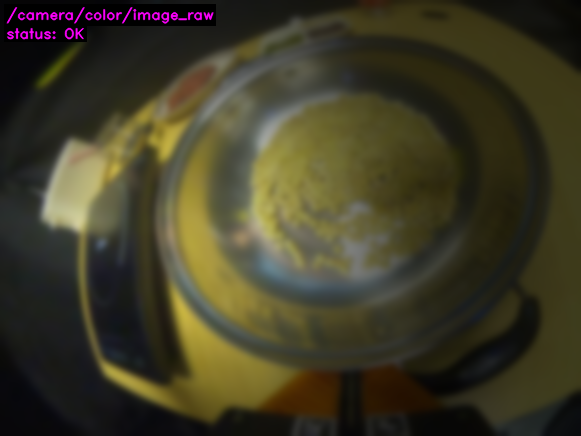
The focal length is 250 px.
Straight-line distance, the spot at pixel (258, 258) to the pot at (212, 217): 6 centimetres.
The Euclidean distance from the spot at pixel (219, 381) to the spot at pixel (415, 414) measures 24 centimetres.
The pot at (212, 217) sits 21 centimetres from the camera.
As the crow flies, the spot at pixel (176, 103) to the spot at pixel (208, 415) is 58 centimetres.
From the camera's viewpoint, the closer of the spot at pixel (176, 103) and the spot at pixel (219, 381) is the spot at pixel (219, 381).
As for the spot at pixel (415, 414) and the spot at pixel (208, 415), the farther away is the spot at pixel (208, 415).
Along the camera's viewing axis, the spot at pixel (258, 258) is 19 centimetres out.
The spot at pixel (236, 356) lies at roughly 21 centimetres from the camera.
